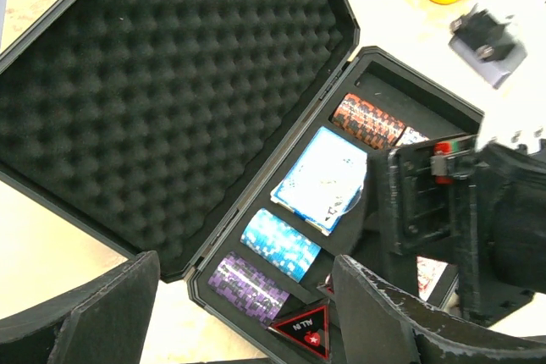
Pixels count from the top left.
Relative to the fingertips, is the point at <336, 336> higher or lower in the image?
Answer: Lower
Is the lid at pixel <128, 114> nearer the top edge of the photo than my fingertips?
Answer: Yes
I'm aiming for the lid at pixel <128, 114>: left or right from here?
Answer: Left
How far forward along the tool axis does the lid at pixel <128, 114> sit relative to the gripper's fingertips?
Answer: 16.5 cm
